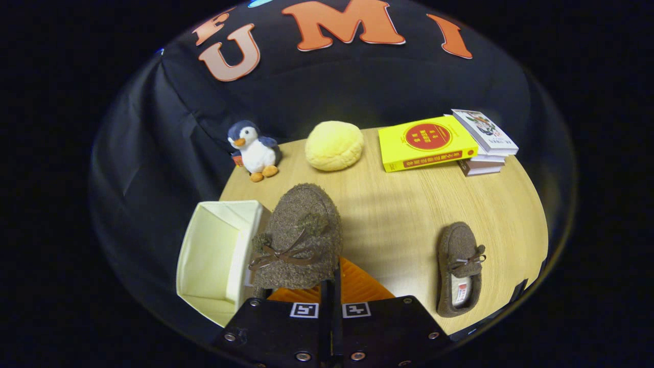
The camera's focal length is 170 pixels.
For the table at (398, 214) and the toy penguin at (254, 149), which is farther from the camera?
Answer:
the toy penguin
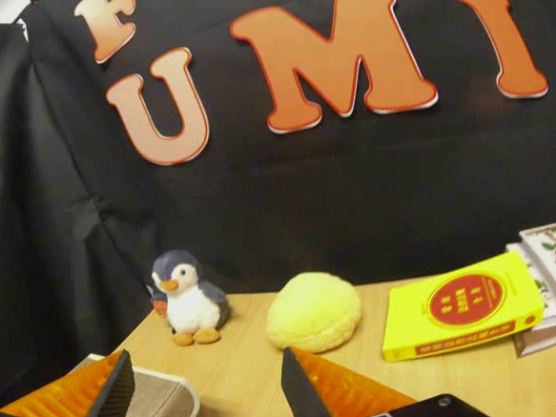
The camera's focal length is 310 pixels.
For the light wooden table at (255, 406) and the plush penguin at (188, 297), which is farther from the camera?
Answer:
the plush penguin
